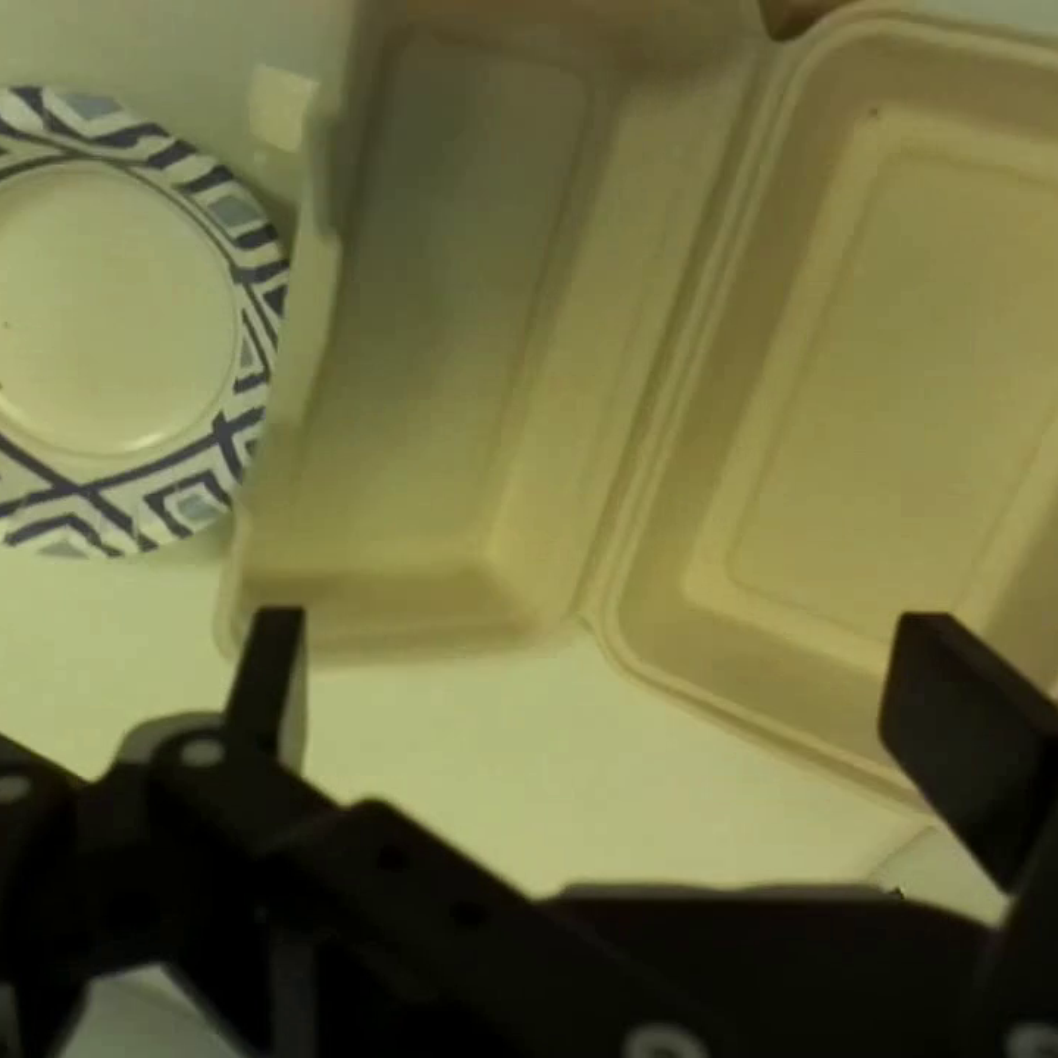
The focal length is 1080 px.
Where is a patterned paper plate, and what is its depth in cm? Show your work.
Location: (90, 307)
Endpoints: (4, 543), (85, 96)
Span in the image = √((85 − 4)² + (543 − 96)²) = 454 px
Real span ≈ 15.2 cm
Distance = focal length × real span ÷ span in the image = 1080 × 15.2 ÷ 454 = 36.2 cm
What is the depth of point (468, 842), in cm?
46.6
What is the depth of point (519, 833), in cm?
46.6
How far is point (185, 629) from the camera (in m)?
0.418
